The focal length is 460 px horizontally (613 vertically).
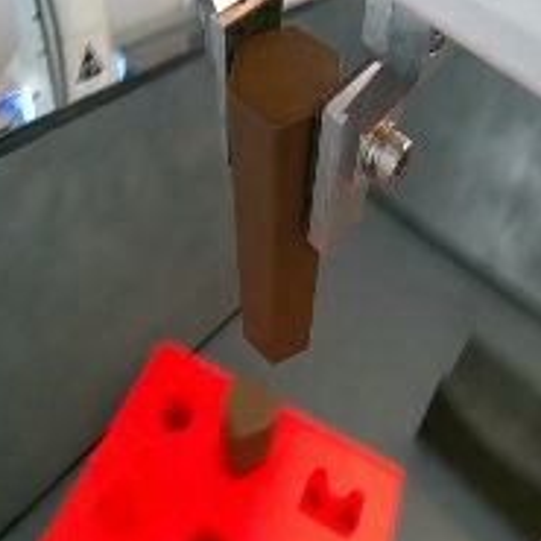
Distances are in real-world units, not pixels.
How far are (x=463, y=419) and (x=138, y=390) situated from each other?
286mm

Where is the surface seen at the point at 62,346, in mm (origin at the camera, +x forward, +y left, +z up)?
(403, 186, -51)

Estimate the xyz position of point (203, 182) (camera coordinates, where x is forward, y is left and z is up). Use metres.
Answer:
(0.501, 0.074, 0.072)

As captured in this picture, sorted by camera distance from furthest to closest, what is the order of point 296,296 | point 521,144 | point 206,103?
point 521,144 → point 206,103 → point 296,296

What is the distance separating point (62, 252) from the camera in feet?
1.34

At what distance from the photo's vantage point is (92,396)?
41.6cm

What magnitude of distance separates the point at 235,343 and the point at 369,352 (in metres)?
0.15

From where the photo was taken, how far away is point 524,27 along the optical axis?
6.5 centimetres

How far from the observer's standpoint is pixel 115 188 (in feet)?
1.45

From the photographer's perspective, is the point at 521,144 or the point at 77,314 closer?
the point at 77,314

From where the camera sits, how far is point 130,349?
44.0 cm

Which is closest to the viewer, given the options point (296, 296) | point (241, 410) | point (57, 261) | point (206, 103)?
point (296, 296)

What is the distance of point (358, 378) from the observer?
0.49 metres

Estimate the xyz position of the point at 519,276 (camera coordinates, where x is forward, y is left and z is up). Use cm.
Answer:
(57.4, -30.8, -0.5)

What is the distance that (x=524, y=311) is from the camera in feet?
1.87

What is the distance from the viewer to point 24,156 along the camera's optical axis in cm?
39.4

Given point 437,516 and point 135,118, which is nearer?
point 437,516

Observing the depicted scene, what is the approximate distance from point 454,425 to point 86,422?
13.14 inches

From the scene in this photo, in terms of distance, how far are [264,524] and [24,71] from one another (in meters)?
0.52

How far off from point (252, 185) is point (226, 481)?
274mm

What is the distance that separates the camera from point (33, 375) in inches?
15.21

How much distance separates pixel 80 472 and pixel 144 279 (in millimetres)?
146

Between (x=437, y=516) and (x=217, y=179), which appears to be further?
(x=217, y=179)
